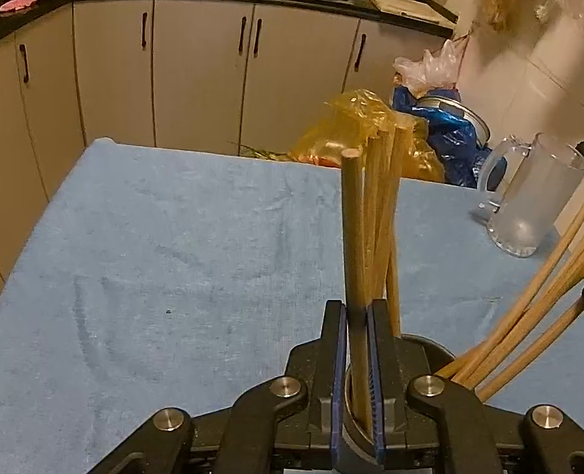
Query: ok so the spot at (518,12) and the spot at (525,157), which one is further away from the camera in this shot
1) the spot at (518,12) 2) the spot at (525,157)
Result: 1
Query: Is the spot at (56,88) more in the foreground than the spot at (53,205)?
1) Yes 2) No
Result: 2
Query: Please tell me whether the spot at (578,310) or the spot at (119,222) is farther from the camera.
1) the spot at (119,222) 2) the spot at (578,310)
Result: 1
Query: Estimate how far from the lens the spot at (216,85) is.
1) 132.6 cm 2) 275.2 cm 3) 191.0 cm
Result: 1
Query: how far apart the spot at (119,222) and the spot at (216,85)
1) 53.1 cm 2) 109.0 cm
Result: 2
